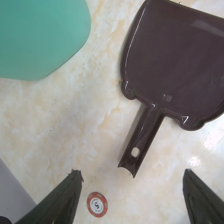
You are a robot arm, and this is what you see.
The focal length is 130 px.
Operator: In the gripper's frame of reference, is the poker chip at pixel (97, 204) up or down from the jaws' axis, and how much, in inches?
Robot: Down: 6.2 inches.
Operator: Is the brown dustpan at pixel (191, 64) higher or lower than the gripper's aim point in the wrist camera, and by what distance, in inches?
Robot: Up: 2.3 inches.
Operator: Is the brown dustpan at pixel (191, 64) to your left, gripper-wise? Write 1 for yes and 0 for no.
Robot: 0
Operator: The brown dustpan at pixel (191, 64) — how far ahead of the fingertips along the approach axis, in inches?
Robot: ~4.7 inches.
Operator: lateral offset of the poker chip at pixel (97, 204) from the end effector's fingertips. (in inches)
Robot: Left: 2.2 inches.
